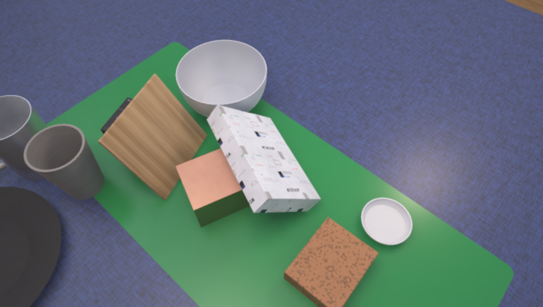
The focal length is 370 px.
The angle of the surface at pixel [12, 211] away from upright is 70°.
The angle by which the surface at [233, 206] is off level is 90°.
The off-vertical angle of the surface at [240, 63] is 23°.
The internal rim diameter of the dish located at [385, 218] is 6 centimeters.
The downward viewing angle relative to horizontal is 57°.
